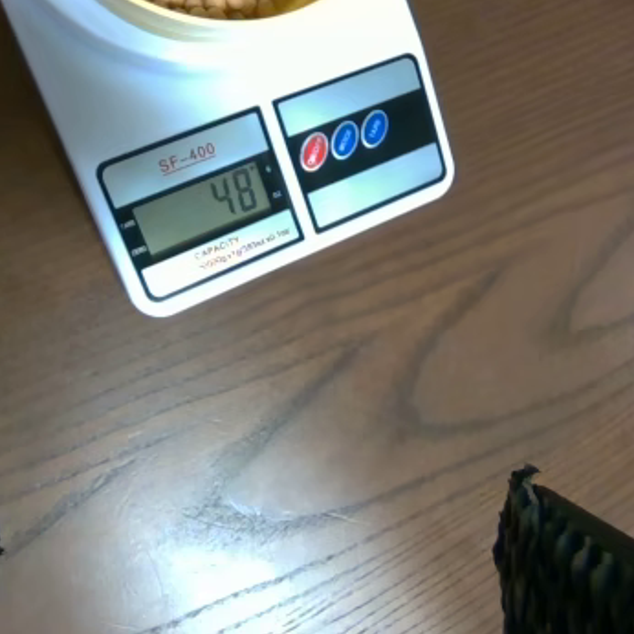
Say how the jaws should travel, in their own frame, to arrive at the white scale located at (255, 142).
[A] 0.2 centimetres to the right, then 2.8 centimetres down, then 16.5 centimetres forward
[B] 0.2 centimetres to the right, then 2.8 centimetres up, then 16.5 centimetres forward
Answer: B
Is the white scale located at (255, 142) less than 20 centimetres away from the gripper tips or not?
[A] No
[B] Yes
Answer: B
